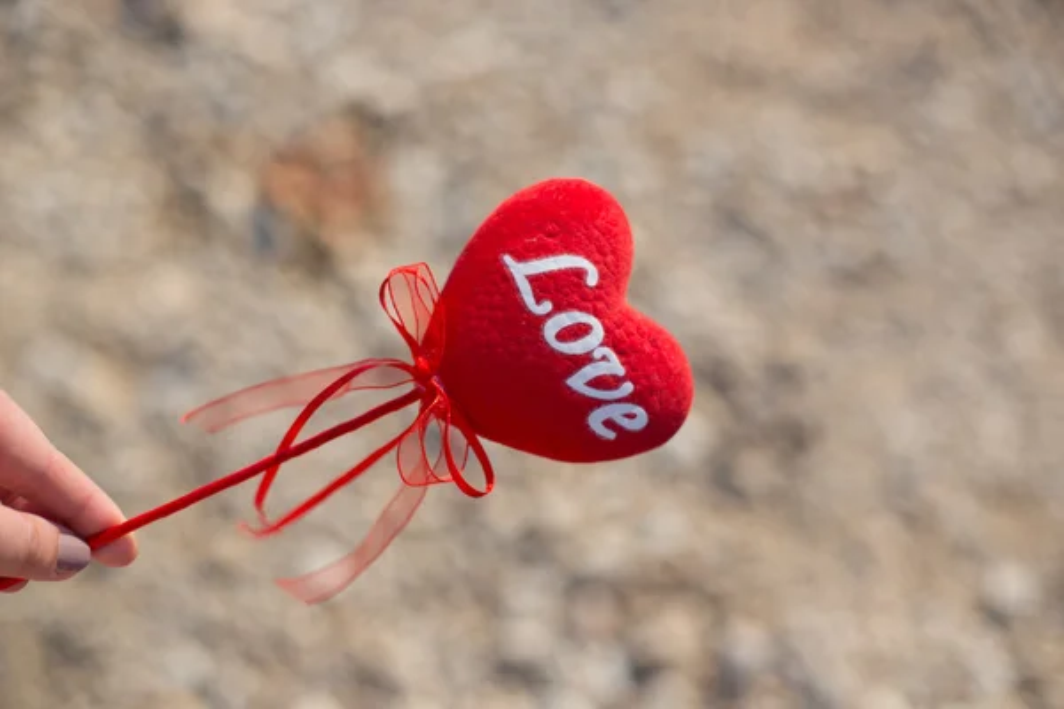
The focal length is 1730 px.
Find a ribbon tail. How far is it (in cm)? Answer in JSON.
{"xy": [286, 394], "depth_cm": 46.8}
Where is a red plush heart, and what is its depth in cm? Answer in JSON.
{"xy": [561, 332], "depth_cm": 39.9}
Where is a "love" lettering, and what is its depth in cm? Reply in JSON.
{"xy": [580, 344], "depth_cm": 39.8}
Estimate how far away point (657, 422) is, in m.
0.40
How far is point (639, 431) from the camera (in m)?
0.40
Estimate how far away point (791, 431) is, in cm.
67.8
